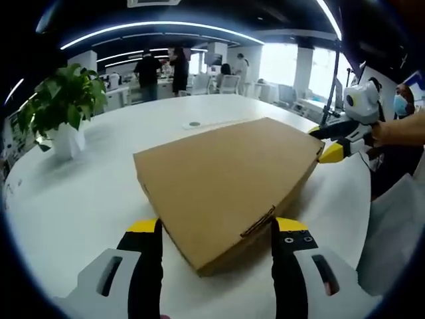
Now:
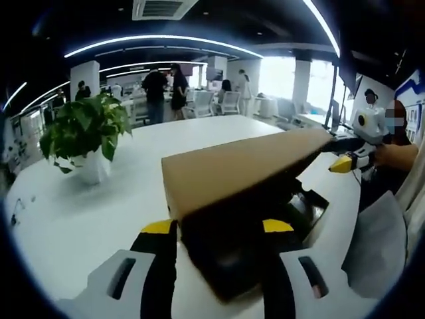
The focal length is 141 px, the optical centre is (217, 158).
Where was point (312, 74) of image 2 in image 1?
[314, 61]
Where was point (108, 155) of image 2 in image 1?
[75, 124]
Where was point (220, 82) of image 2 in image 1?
[219, 67]
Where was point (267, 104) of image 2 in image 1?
[268, 90]
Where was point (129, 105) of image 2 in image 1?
[125, 91]
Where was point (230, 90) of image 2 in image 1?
[229, 74]
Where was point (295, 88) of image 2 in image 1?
[297, 75]
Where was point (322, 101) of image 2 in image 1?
[324, 89]
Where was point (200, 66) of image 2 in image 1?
[200, 53]
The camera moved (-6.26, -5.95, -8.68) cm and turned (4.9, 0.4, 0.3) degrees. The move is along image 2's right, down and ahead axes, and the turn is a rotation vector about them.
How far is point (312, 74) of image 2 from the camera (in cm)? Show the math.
Match in image 1: (314, 61)
Lens distortion: too large to triangulate
Depth by eye ≈ 336.3 cm
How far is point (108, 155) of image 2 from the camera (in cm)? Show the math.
Match in image 1: (75, 124)
Lens distortion: too large to triangulate
Depth by eye ≈ 29.4 cm
